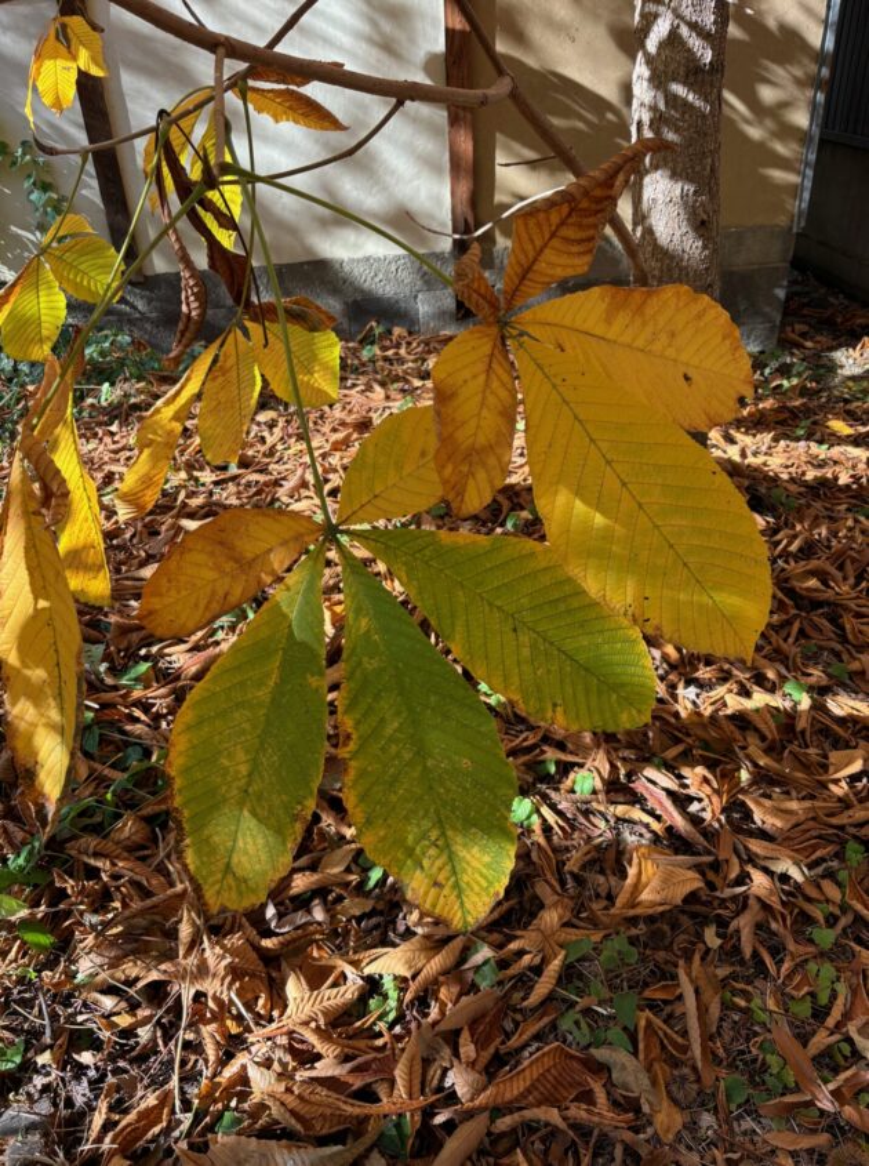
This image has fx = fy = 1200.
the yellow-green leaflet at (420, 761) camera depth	21.6 inches
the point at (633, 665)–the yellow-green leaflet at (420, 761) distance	4.6 inches
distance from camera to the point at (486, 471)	23.0 inches
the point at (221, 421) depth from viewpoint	30.9 inches
